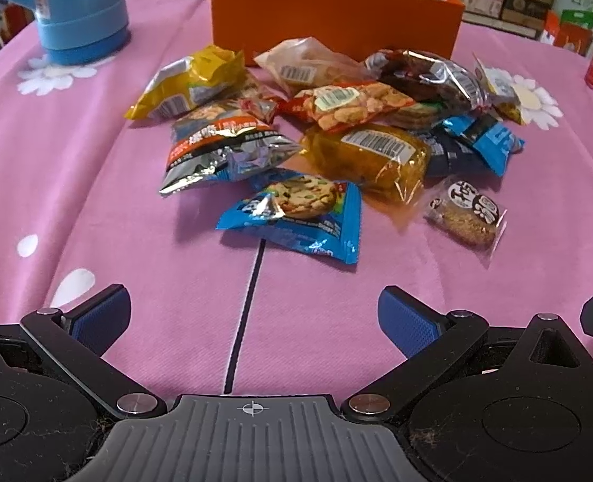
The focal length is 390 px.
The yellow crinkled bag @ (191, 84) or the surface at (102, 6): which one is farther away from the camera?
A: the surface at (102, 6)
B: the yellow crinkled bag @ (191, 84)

A: the surface at (102, 6)

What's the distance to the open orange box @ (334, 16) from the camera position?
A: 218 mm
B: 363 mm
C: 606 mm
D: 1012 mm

B: 363 mm

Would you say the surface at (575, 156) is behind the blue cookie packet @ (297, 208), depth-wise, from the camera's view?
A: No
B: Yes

B: Yes

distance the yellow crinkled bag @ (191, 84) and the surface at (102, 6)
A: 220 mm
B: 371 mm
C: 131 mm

A: 220 mm

